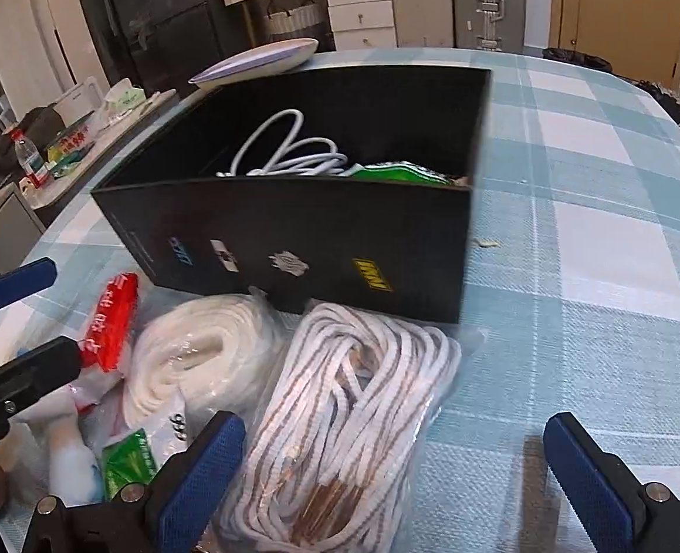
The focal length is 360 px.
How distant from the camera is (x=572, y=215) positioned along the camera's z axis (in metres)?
0.17

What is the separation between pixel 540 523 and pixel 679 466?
6.5 centimetres

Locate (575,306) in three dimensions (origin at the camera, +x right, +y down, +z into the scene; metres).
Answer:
(0.104, 0.011, 0.135)

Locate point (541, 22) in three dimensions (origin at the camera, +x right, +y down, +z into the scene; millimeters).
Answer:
(1108, -1601, 1524)

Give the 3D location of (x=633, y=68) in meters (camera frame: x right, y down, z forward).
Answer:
(1.740, -1.420, 1.416)

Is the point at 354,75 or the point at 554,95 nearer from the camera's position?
the point at 354,75

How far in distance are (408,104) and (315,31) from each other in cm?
206.7

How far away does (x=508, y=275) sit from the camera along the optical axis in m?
0.15

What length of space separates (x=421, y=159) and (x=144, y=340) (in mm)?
179

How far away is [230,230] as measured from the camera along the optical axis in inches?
5.17

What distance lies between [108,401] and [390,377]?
14.8cm

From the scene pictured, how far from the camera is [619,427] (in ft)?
0.32

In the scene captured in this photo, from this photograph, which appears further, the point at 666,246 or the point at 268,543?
the point at 666,246

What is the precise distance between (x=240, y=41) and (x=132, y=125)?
1.49 metres

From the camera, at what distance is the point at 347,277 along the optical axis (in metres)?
0.13

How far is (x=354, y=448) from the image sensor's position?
9.8 cm

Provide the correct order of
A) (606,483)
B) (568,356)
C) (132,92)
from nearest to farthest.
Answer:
(606,483), (568,356), (132,92)

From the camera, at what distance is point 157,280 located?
0.19 meters

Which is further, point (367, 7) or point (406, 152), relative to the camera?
point (367, 7)

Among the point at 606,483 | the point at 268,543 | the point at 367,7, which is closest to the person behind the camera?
the point at 606,483

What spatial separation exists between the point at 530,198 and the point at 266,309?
159 millimetres

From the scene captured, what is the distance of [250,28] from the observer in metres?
1.88

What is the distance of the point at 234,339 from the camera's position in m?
0.13
